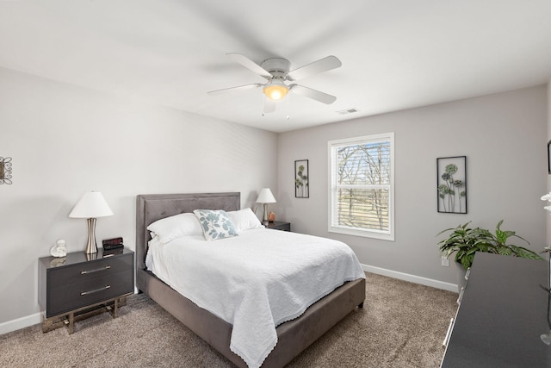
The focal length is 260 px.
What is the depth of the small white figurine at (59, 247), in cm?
255.5
